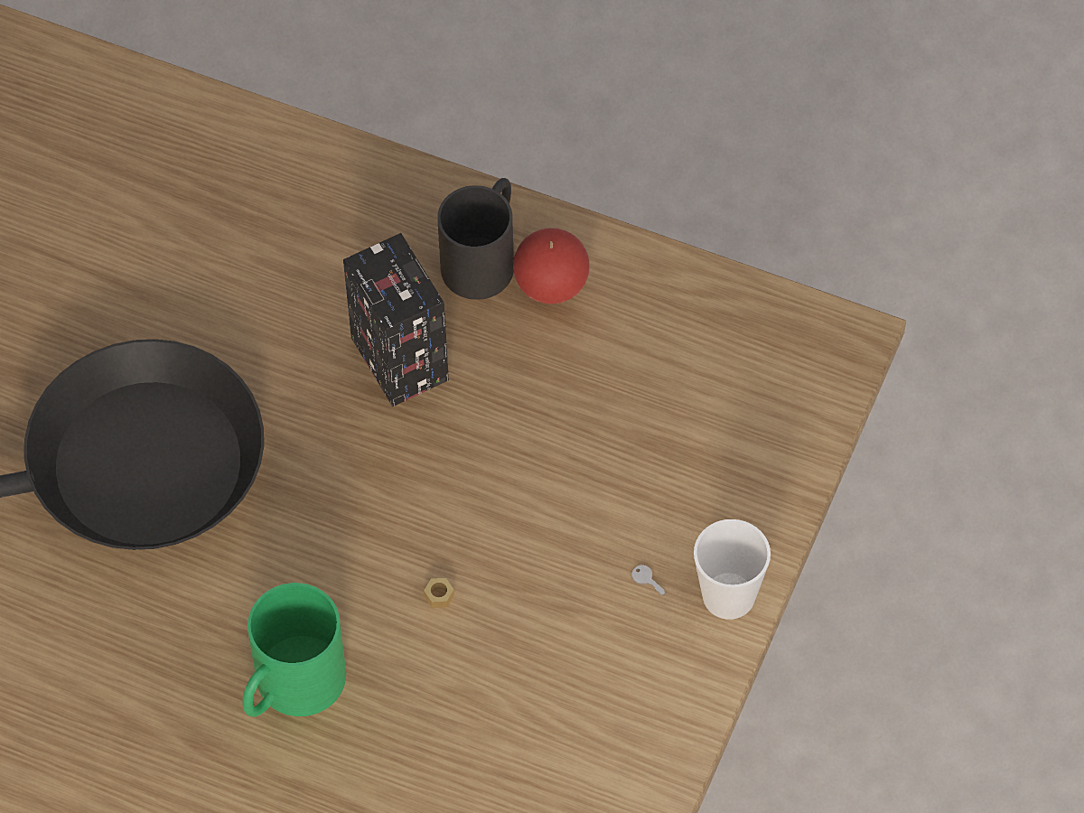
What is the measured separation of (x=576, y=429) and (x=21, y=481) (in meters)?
0.559

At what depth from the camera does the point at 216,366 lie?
12.771 ft

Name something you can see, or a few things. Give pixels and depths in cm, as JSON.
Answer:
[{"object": "pan", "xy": [142, 444], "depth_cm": 389.0}, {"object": "mug", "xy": [477, 240], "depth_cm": 400.5}]

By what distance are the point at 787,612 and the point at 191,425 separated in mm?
1044

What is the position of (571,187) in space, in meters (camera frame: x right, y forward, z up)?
(0.038, 4.984, 0.283)

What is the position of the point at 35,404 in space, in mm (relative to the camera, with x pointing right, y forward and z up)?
(-508, 3867, 2)

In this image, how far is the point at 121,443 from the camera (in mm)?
3890

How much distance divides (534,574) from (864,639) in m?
0.941

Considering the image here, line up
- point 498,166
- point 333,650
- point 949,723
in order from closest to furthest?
point 333,650
point 949,723
point 498,166

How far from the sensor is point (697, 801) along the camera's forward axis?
3.699 m

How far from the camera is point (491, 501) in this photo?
3.859 meters

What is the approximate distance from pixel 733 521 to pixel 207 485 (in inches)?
21.16

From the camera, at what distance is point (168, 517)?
384.9 centimetres

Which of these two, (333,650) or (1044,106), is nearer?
(333,650)

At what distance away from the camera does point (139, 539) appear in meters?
3.837

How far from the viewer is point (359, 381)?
3928 millimetres

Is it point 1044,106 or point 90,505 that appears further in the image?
point 1044,106

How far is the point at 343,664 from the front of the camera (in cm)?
373.1
